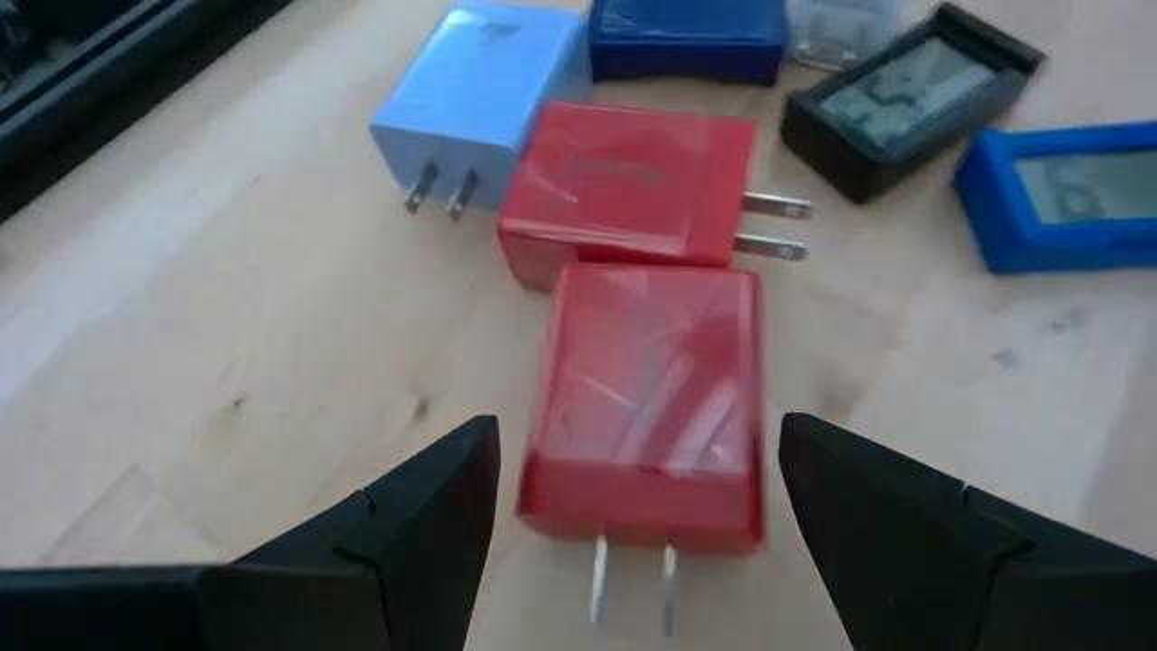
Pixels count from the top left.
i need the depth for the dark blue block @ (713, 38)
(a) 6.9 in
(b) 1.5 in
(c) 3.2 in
a

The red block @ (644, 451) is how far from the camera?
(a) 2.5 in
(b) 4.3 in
b

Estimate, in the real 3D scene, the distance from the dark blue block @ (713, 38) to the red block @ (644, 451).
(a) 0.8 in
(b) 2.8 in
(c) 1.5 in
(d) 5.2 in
d

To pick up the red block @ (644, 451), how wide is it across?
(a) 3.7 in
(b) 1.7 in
b

